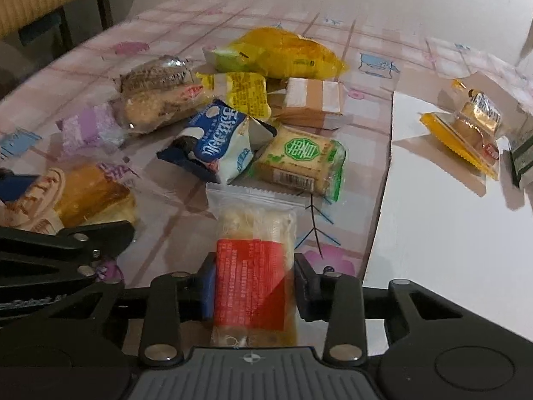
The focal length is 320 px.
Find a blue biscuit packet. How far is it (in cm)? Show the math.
Pixel: (217, 145)
Edge pixels: (191, 172), (243, 113)
Apparent size = sqrt((243 - 191)^2 + (172 - 113)^2) = 79 px
True size ≈ 5.3 cm
Distance from the camera = focal length * true size / apparent size = 320 * 5.3 / 79 = 21.5 cm
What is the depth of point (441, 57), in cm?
38.4
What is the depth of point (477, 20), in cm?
71.5
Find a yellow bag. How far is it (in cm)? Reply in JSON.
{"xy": [276, 53], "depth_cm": 27.5}
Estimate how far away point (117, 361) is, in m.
0.049
